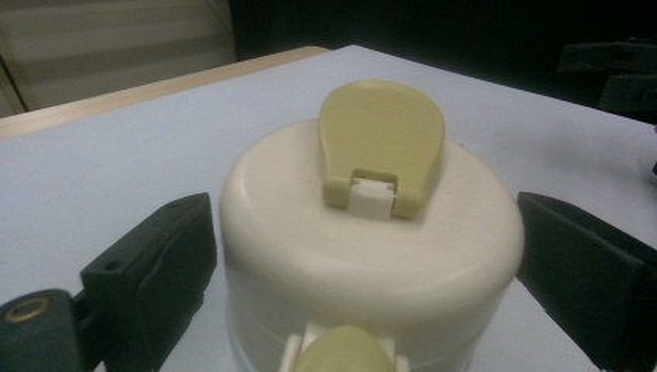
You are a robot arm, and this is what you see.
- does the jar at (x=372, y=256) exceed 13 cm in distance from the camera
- Nope.
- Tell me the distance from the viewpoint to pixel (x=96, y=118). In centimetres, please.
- 33.6 cm.
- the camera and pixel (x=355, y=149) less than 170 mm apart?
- Yep.
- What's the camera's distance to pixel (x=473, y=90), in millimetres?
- 486 mm.
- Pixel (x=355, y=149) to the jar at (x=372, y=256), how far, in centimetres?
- 2.3 cm.
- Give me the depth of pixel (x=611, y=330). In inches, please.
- 2.4 in.
